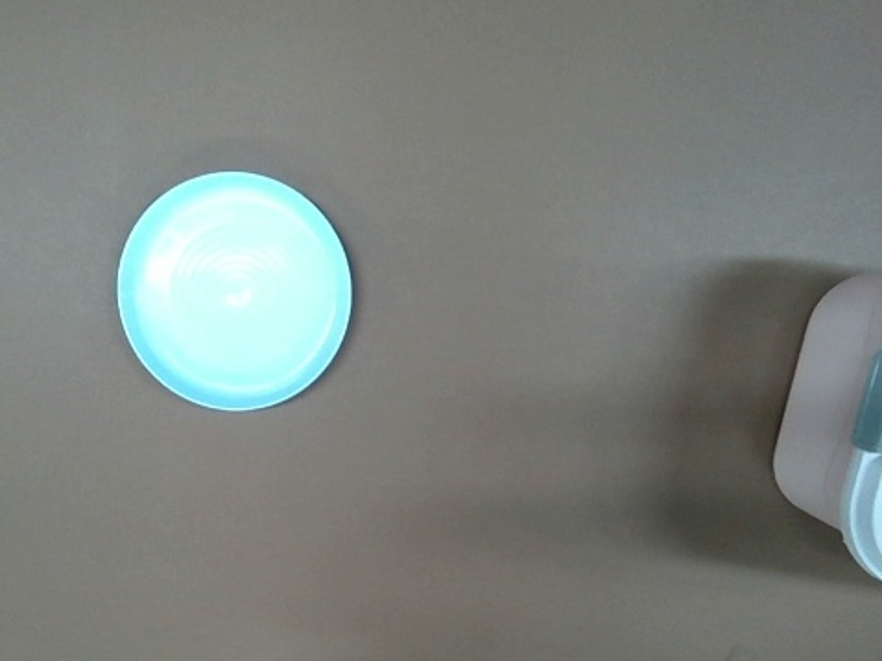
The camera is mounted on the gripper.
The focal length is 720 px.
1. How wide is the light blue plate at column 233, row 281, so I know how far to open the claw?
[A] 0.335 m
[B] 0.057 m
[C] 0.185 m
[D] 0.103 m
C
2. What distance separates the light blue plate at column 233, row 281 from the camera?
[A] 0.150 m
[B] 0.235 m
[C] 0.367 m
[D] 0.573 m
D
